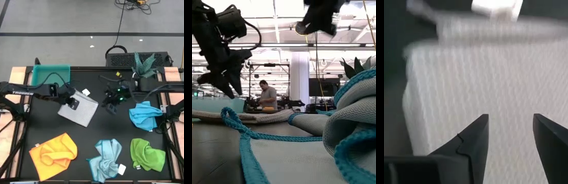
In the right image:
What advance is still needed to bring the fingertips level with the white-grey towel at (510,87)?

6.9 cm

